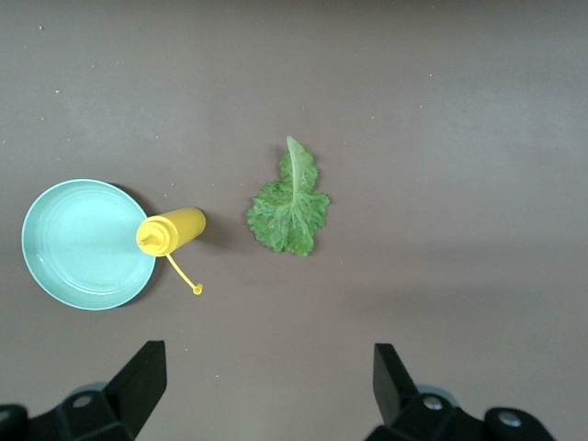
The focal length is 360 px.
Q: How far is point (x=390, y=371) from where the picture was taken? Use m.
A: I'd say 0.123 m.
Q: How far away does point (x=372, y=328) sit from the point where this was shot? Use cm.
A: About 56.7 cm from the camera.
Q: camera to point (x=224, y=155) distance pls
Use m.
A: Estimated at 0.528 m.
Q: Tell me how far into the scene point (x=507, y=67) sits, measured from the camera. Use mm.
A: Roughly 512 mm.
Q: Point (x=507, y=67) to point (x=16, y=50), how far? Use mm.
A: The distance is about 709 mm.
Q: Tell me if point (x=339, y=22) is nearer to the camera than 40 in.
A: Yes
